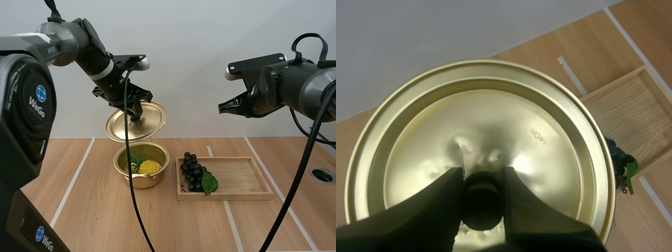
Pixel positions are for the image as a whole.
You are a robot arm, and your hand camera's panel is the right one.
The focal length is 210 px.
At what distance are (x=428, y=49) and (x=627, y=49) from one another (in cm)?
39.1

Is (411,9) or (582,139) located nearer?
(582,139)

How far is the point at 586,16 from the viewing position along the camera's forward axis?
0.439m

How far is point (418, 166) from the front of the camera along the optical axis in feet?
0.482

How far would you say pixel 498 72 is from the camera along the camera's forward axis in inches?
5.88

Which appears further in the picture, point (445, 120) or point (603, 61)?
point (603, 61)

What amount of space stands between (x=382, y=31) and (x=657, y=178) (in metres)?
0.464

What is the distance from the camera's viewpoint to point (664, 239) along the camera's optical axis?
1.094 feet

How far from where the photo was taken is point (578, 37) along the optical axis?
1.387 feet

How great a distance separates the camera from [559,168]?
0.150 m

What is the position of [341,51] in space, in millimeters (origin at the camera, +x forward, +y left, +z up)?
(221, 171, 79)

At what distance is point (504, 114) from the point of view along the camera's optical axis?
151mm

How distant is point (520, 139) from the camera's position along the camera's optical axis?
151 mm

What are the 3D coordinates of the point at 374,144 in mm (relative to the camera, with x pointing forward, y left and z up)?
(142, 88, -13)

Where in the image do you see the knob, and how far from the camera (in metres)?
(483,200), 0.110 metres

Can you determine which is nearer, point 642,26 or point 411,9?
point 411,9

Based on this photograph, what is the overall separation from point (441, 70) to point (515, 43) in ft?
0.919

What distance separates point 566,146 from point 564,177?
0.072 ft
